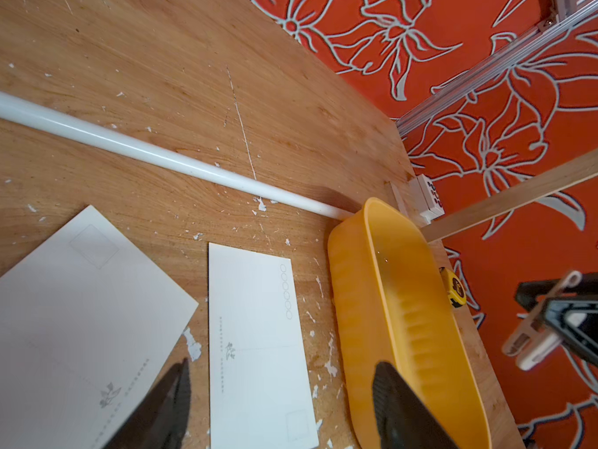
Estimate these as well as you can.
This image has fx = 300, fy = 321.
Determine how far the end effector tips are from the yellow tray near (373, 315).

About 7.5 inches from the yellow tray near (373, 315).

